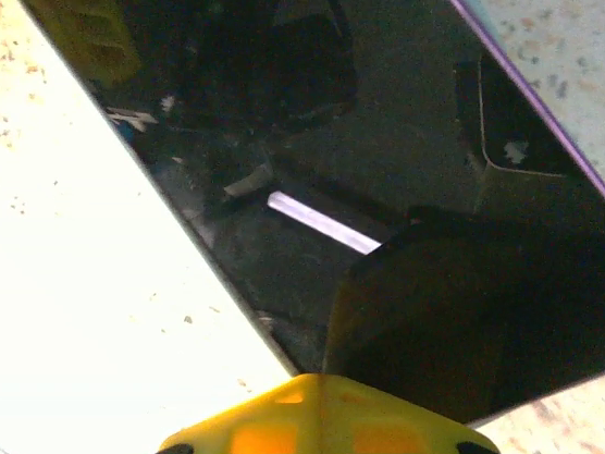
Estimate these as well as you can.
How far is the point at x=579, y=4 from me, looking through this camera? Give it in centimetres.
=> 7.2 cm
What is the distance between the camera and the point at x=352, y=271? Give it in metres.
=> 0.098 m
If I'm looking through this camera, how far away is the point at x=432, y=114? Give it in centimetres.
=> 8.3 cm
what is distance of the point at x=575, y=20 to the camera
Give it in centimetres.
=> 7.3 cm
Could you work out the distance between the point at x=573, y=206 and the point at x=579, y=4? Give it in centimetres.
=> 3.5 cm
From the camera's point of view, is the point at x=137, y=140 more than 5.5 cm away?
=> yes
